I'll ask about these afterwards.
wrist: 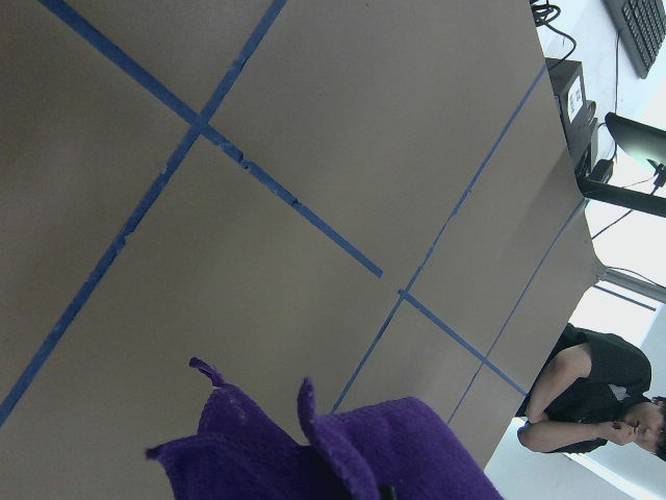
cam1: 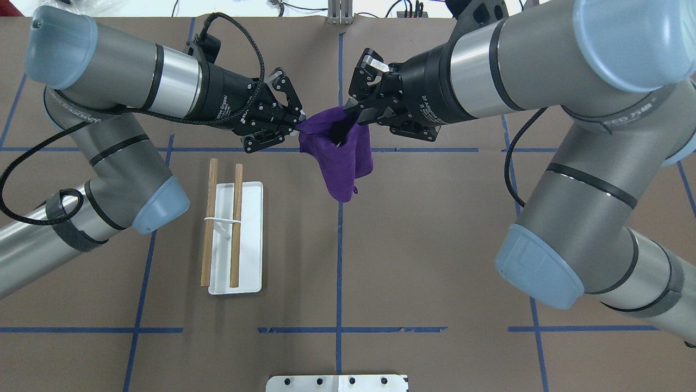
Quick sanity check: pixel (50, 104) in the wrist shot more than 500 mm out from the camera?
Nope

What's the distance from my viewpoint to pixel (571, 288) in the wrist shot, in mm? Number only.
1237

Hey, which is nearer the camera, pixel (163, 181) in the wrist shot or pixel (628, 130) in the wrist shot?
pixel (163, 181) in the wrist shot

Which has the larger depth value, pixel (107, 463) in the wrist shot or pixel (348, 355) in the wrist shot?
pixel (348, 355) in the wrist shot

